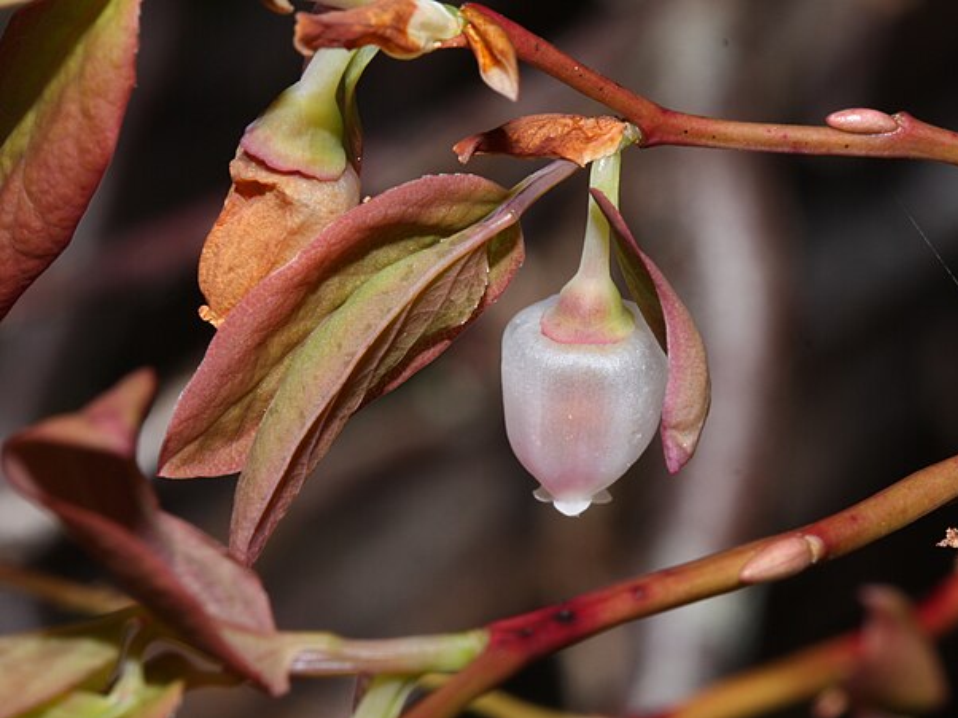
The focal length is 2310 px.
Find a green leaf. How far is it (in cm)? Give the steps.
Position in the image: (342, 335)
Edge pixels: (171, 475), (562, 163)
Span in the image = √((562 − 171)² + (475 − 163)²) = 500 px
Real span ≈ 1.5 cm
Depth = focal length × real span / span in the image = 2310 × 1.5 / 500 = 6.9 cm
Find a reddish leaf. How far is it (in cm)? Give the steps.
Position in the image: (374, 355)
Edge pixels: (231, 550), (556, 164)
Span in the image = √((556 − 231)² + (550 − 164)²) = 505 px
Real span ≈ 1.5 cm
Depth = focal length × real span / span in the image = 2310 × 1.5 / 505 = 6.9 cm
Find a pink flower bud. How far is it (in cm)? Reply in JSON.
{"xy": [580, 406], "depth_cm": 7.1}
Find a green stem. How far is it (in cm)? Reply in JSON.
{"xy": [382, 653], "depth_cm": 6.7}
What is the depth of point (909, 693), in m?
0.07
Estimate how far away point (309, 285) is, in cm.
6.6
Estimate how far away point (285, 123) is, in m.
0.07
